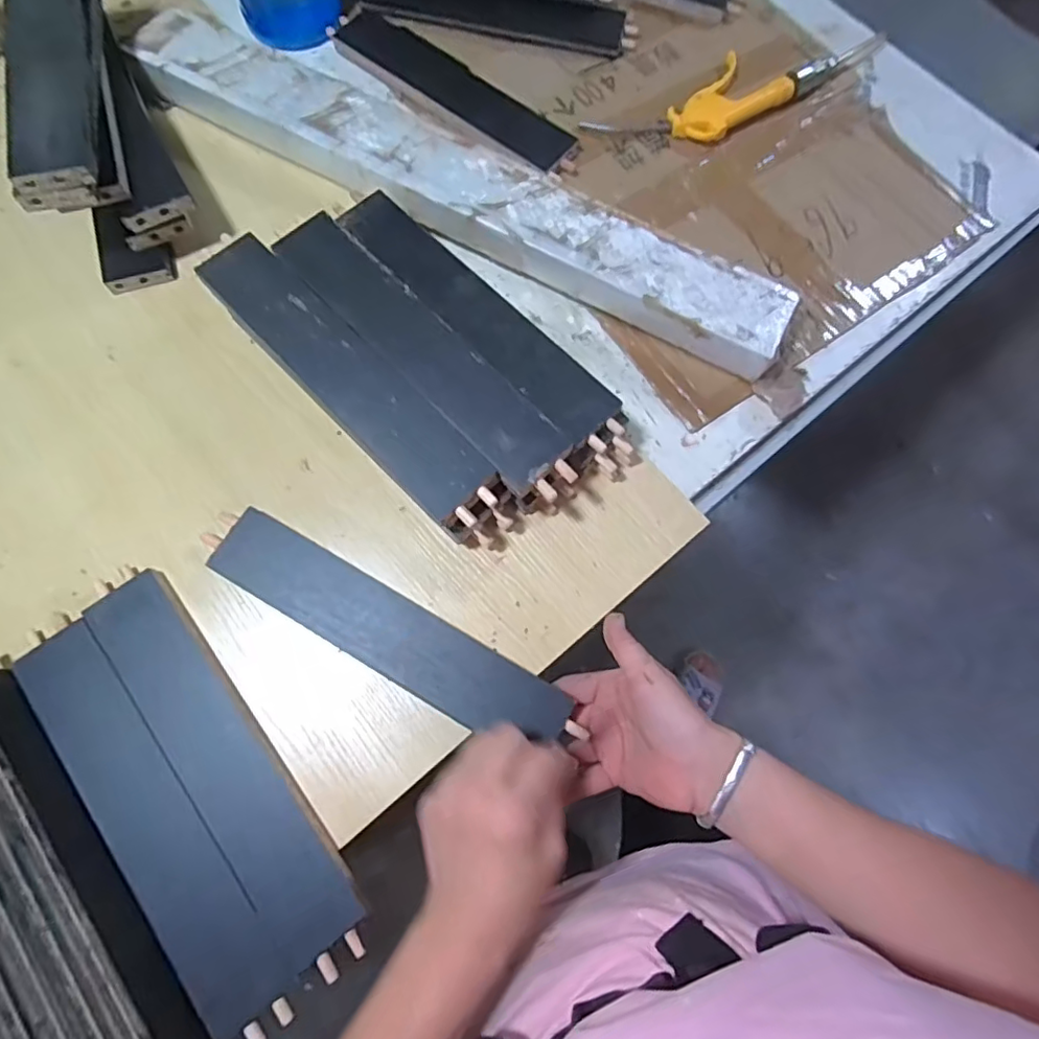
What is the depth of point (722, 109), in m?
0.618
